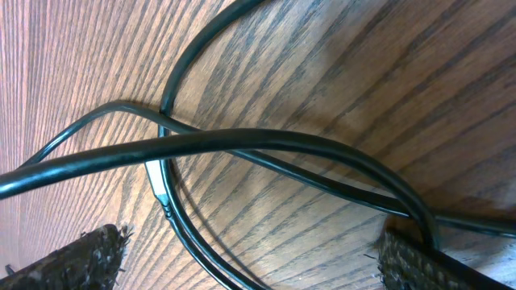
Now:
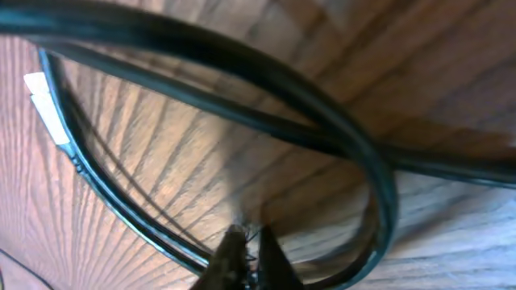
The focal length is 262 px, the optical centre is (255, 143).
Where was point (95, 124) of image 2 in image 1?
[184, 179]
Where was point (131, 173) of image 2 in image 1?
[206, 218]
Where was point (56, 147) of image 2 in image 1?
[138, 194]
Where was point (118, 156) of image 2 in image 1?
[197, 204]
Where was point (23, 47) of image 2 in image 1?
[141, 123]
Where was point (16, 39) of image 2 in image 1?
[137, 118]
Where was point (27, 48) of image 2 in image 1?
[143, 124]
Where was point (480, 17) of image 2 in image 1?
[470, 135]
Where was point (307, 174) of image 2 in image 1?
[359, 223]
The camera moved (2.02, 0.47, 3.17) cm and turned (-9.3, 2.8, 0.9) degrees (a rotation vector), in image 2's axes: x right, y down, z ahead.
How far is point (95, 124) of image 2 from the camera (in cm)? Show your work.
In image 1: (184, 179)
Lens distortion: small
Corrected for the turn = (184, 179) rotated by (9.3, -2.8, -0.9) degrees = (171, 138)
Parallax in x = 171 - 95 = 76 px
Pixels from centre = 171 - 255 = -84 px
Depth = (focal length * move right - pixels from centre * move ahead) / parallax = (262 * 2.02 - (-84) * 3.17) / 76 = (529.24 - (-266.28)) / 76 = 795.52 / 76 = 10.5 cm
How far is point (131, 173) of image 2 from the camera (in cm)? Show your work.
In image 1: (206, 218)
Lens distortion: small
Corrected for the turn = (206, 218) rotated by (9.3, -2.8, -0.9) degrees = (195, 175)
Parallax in x = 195 - 131 = 64 px
Pixels from centre = 195 - 255 = -60 px
Depth = (focal length * move right - pixels from centre * move ahead) / parallax = (262 * 2.02 - (-60) * 3.17) / 64 = (529.24 - (-190.2)) / 64 = 719.44 / 64 = 11.2 cm
